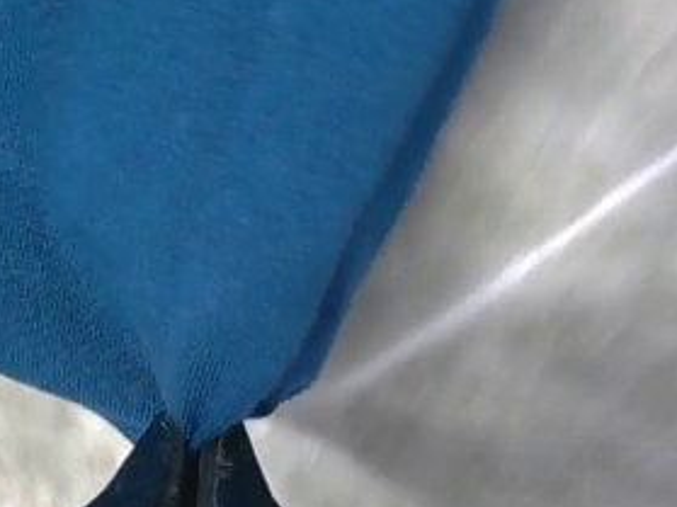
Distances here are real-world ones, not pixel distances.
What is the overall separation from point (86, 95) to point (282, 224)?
0.037m

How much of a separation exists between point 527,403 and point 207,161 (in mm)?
64

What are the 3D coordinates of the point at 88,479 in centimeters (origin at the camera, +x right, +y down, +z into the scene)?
(-4.9, 4.5, 18.2)

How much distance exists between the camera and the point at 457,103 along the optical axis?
0.140 metres

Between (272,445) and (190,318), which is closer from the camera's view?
(190,318)

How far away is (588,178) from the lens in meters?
0.140

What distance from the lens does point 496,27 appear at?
135 millimetres

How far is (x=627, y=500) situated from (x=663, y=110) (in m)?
0.064

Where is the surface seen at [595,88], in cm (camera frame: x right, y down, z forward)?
(3.4, -2.2, 13.5)

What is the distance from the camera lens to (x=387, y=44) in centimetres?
13.2

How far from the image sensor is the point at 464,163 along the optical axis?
0.469 ft

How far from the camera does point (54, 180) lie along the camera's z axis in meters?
0.150

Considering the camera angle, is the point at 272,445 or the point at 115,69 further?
the point at 272,445

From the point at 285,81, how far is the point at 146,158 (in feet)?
0.082

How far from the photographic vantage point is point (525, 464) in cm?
16.0

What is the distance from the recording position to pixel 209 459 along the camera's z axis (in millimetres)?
117

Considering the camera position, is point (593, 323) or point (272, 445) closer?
point (593, 323)

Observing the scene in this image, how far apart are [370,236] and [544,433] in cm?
4.4

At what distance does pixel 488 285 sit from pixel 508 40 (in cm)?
3.7

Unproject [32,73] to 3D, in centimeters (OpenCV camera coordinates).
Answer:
(-4.8, -2.8, 14.6)

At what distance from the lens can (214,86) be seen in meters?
0.137
